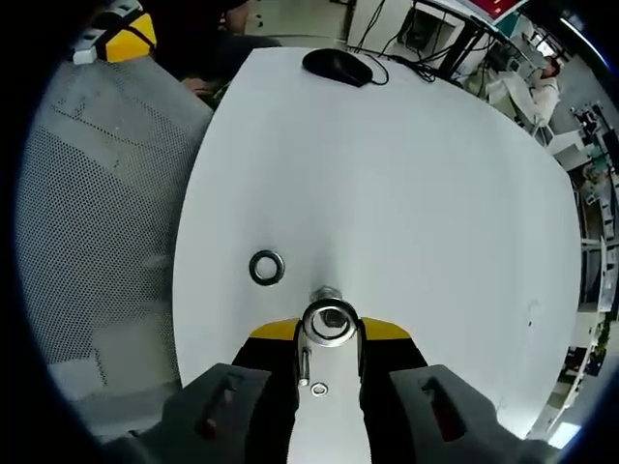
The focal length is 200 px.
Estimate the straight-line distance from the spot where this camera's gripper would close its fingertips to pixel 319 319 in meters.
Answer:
0.08

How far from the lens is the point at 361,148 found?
0.764 ft

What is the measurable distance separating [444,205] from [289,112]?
0.776 feet

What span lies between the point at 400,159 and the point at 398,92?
5.65 inches

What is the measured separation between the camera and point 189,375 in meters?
0.17

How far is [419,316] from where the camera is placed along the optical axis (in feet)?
0.67

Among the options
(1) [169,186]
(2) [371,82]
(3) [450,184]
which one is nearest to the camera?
(1) [169,186]

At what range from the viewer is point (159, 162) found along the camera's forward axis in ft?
0.59

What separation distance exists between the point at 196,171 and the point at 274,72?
0.665 feet

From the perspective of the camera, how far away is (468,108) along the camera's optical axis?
0.913ft

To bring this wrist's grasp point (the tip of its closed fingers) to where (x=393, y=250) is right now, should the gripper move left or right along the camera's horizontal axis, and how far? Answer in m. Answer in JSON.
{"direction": "right", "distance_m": 0.067}

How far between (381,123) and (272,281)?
243 millimetres

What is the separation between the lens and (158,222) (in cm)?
19.5

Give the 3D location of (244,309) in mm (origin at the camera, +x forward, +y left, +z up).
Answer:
(191, 80, -81)

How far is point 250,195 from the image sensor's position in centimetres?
21.2

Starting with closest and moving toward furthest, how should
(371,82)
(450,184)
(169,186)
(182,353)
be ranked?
1. (182,353)
2. (169,186)
3. (450,184)
4. (371,82)

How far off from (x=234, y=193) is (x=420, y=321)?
25.8 centimetres

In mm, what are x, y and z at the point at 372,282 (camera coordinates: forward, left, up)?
(206, -54, -54)

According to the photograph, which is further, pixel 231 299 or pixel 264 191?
pixel 264 191

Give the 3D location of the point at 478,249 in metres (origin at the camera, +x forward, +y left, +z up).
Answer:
(0.224, -0.219, -0.026)

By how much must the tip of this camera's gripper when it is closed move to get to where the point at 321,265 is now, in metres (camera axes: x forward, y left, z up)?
(0.078, 0.011, 0.021)

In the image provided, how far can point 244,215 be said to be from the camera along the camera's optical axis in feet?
0.68

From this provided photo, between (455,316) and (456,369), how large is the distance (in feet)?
0.30

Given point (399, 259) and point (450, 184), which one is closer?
point (399, 259)

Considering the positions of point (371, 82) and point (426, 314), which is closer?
point (426, 314)

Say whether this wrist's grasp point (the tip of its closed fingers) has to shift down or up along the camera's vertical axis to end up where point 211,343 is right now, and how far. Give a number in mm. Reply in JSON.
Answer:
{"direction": "down", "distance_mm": 71}

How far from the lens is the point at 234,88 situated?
9.47 inches
